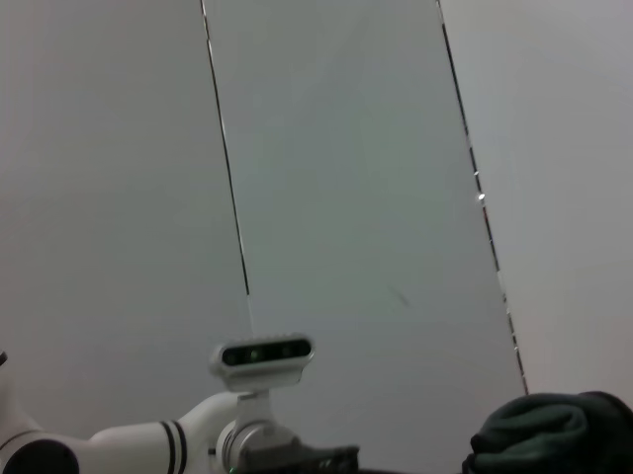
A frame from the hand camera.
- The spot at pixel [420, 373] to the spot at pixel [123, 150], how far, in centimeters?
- 52.7 cm
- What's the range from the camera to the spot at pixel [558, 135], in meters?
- 0.801 m
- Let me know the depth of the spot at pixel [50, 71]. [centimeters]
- 85.3 cm
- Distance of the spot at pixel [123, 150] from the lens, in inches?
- 33.4 in
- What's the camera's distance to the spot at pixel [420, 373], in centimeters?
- 85.7 cm
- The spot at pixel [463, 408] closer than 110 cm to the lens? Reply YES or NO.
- YES
